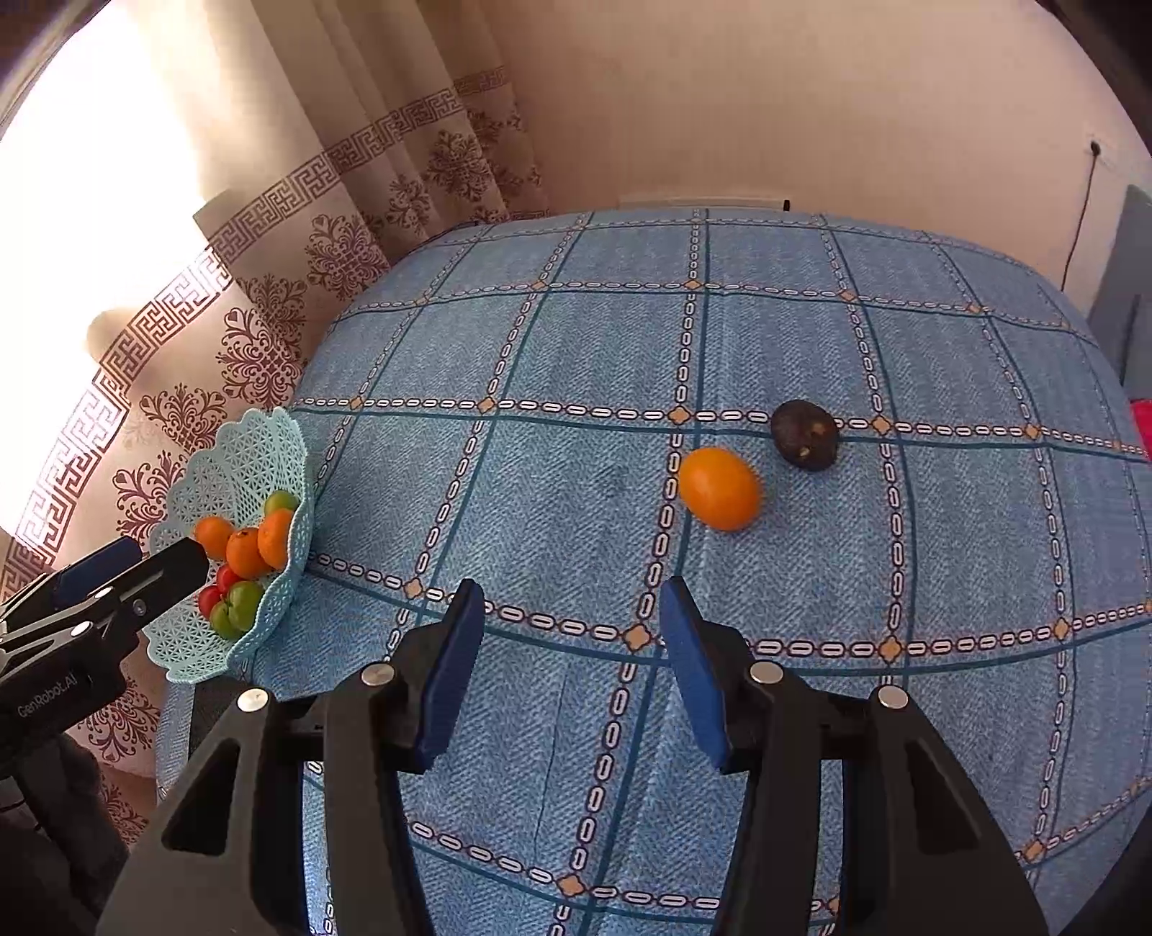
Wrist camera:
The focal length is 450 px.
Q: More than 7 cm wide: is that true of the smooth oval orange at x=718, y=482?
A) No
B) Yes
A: A) No
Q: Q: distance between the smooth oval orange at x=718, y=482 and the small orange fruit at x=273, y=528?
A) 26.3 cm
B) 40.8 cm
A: A) 26.3 cm
